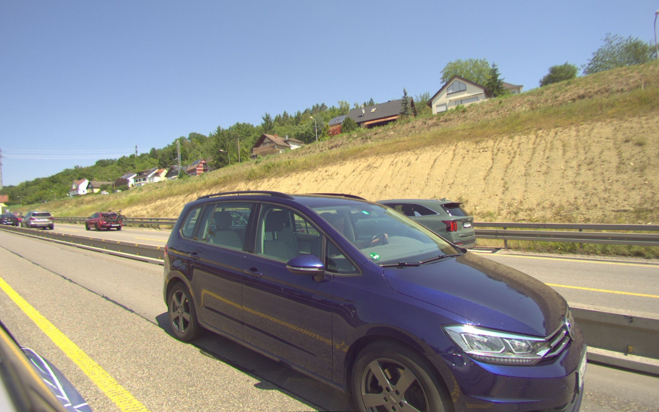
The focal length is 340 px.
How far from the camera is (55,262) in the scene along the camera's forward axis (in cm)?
1027

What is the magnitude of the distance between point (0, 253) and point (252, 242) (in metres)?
13.8

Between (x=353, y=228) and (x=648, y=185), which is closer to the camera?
(x=353, y=228)

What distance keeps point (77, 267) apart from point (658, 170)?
20819mm

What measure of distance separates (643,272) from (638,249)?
2.55 m

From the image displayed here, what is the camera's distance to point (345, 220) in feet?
13.6

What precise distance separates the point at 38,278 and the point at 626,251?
14729 millimetres

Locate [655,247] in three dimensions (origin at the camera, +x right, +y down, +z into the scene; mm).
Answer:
(8569, 1075, 8877)

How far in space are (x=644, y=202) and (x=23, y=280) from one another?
751 inches

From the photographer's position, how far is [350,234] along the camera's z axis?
4.03 meters

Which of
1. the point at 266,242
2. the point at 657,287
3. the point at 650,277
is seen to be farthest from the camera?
the point at 650,277

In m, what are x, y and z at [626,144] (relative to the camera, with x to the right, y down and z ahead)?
(13.94, -2.69, 15.78)

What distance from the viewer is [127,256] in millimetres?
10783

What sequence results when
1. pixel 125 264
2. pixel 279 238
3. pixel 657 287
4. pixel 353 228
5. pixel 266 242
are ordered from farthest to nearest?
pixel 125 264
pixel 657 287
pixel 266 242
pixel 279 238
pixel 353 228

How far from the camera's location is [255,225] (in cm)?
318

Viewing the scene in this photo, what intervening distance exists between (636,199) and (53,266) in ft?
64.4

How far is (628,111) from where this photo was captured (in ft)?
58.8

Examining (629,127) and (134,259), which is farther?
(629,127)

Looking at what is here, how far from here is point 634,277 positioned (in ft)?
22.1

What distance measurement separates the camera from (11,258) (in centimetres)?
1138

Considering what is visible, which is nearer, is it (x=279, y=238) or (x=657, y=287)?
(x=279, y=238)

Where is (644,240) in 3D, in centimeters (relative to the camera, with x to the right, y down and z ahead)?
(821, 89, 879)

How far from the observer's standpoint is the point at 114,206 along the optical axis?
5350cm
